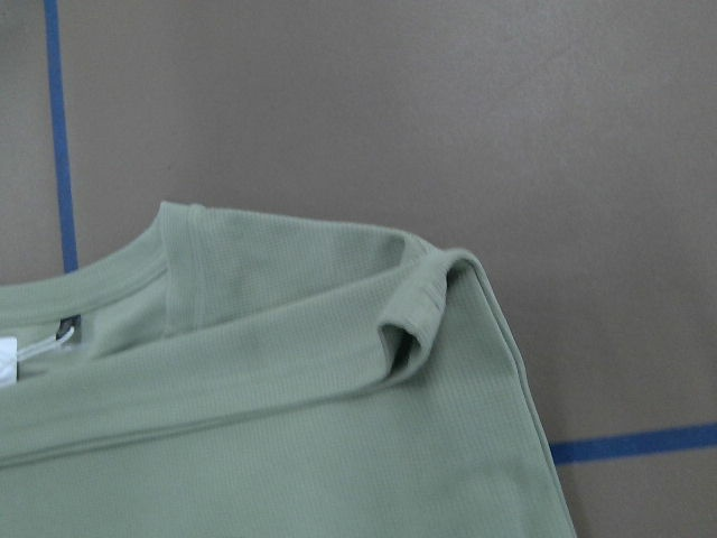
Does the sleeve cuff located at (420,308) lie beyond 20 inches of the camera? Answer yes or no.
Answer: No.
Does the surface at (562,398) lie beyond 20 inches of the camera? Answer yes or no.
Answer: No.
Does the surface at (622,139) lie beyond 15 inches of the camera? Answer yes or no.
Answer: No.
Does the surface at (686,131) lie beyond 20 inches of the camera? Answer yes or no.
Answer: No.
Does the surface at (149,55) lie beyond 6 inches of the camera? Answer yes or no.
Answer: Yes.
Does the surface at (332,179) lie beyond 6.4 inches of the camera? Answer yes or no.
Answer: Yes.
